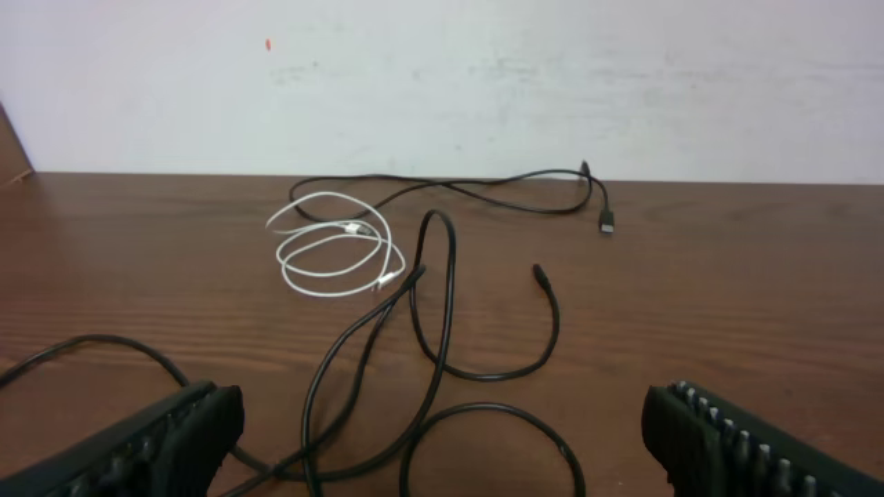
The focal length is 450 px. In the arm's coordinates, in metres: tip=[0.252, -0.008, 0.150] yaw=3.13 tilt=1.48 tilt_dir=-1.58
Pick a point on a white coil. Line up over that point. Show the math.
White coil: at (336, 250)
Where the gripper would land: below the image
Offset right in the image ≈ -0.109 m
Offset up in the image ≈ 0.324 m
Image right, in the arm's axes = (cos(yaw), sin(yaw)) = (cos(3.13), sin(3.13)) = (-1.000, 0.012)
Image up, in the arm's axes = (-sin(yaw), cos(yaw)) = (-0.012, -1.000)
Move = offset right * image right + offset up * image up = -0.109 * (-1.000, 0.012) + 0.324 * (-0.012, -1.000) = (0.105, -0.325) m
Goal = tip + move = (0.252, -0.008) + (0.105, -0.325) = (0.357, -0.333) m
Distance to move = sqrt(0.105^2 + (-0.325)^2) = 0.342 m
Lined up before moving (within 0.02 m)? 0.342 >= 0.02, so no
